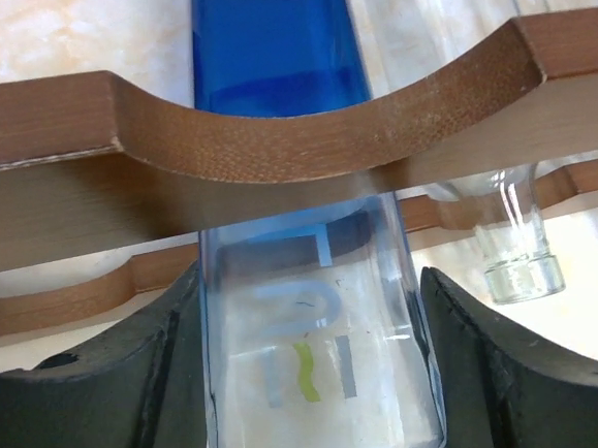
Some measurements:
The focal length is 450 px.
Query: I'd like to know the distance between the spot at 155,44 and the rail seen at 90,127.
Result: 20.0 centimeters
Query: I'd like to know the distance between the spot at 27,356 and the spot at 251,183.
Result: 16.8 centimeters
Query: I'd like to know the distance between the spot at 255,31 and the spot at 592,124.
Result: 10.4 centimeters
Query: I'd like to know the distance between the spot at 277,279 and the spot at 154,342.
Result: 4.1 centimeters
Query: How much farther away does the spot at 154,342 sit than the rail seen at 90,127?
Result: 2.0 centimeters
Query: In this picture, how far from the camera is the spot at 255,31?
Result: 14.7 centimeters
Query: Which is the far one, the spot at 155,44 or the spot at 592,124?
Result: The spot at 155,44
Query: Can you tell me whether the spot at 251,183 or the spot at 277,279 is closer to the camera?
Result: The spot at 251,183
